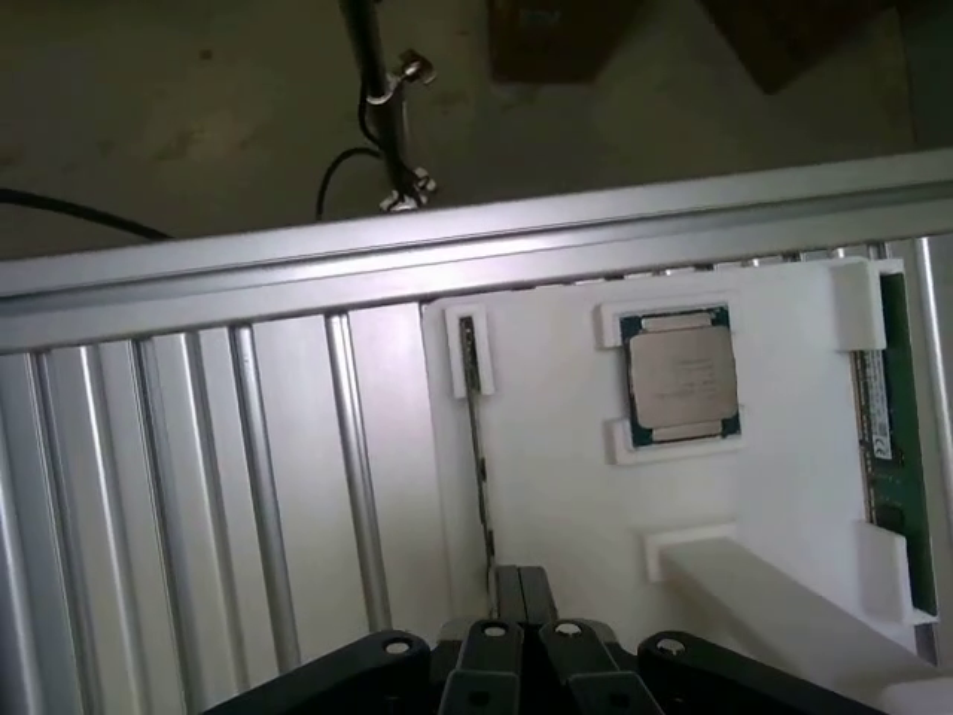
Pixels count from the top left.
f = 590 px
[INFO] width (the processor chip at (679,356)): 4 cm.
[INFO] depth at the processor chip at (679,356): 23 cm.
